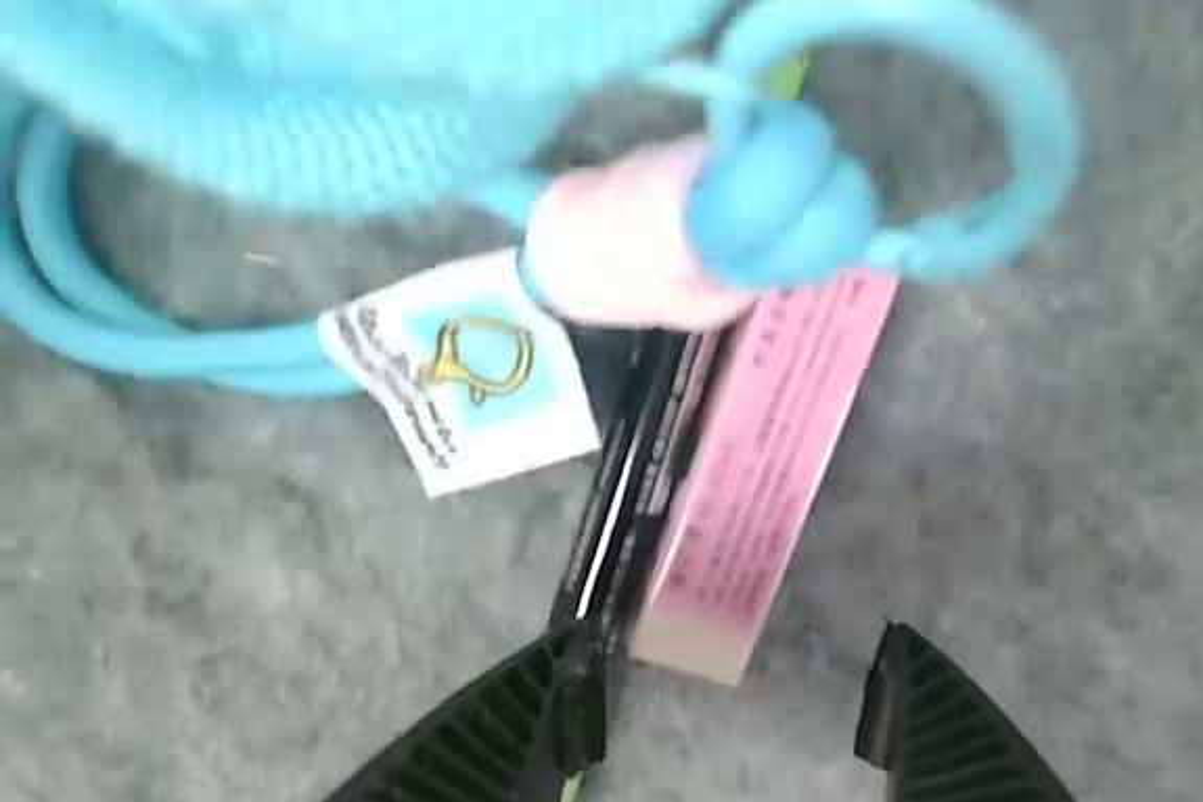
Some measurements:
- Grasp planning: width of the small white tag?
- 1.0 inches
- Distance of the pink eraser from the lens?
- 4.8 inches
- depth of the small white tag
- 4.9 inches
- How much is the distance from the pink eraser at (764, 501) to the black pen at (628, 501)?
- 0.7 inches
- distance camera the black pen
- 5.0 inches
